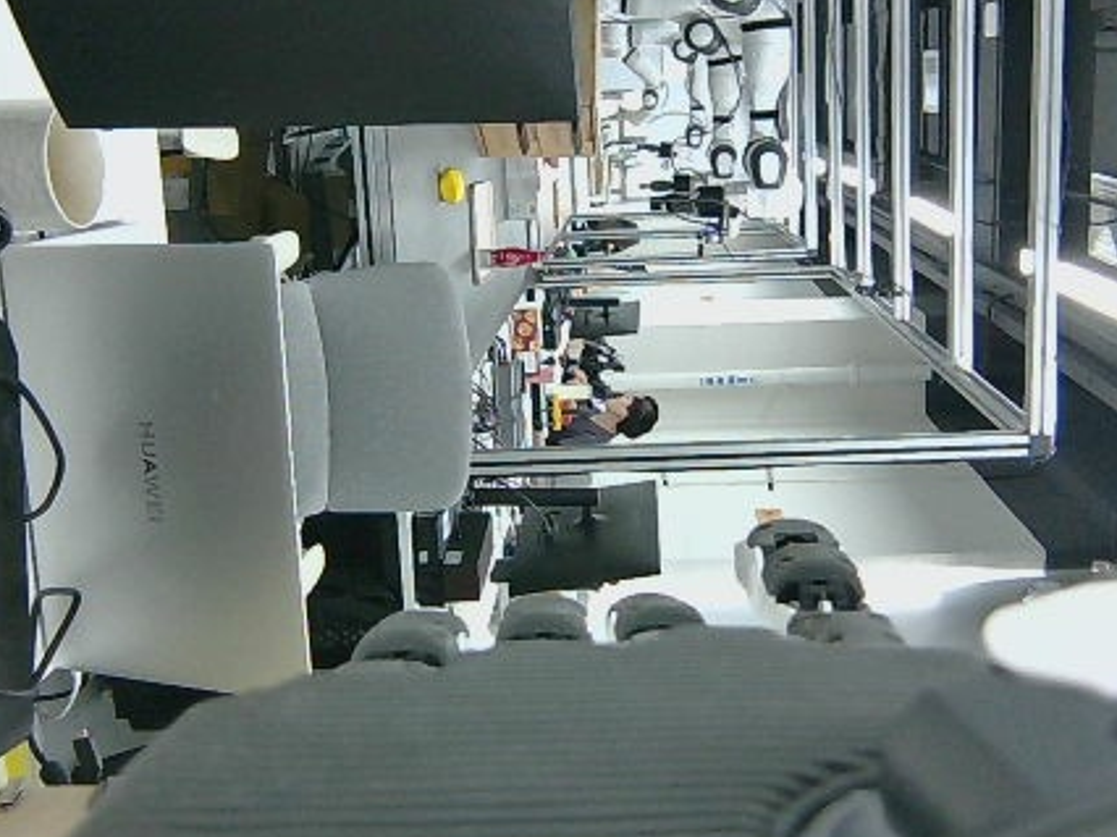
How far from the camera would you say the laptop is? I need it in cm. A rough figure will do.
82 cm

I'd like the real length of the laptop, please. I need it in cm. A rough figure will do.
31 cm

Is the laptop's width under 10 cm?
no

